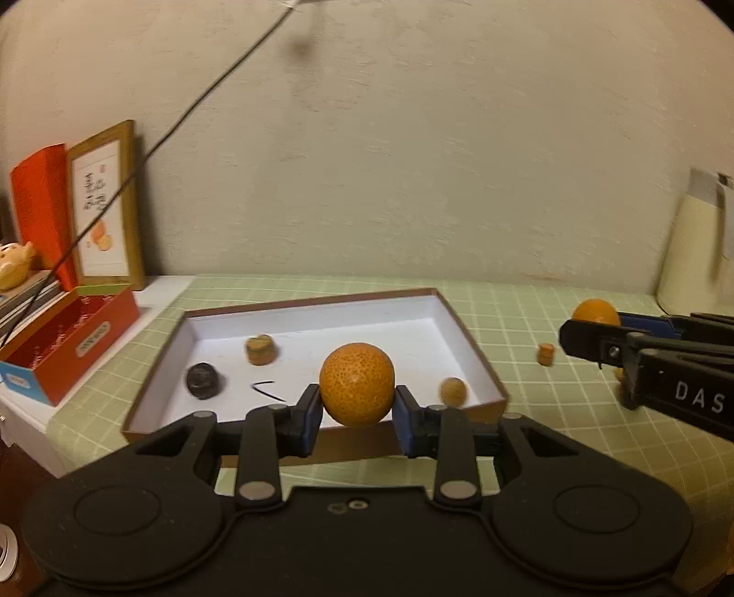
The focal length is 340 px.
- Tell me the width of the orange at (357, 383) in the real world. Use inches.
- about 1.3 inches
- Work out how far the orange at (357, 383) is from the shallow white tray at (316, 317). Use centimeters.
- about 29.7 centimeters
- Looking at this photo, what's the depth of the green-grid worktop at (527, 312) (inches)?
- about 18.0 inches
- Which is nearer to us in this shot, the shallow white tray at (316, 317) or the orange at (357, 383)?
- the orange
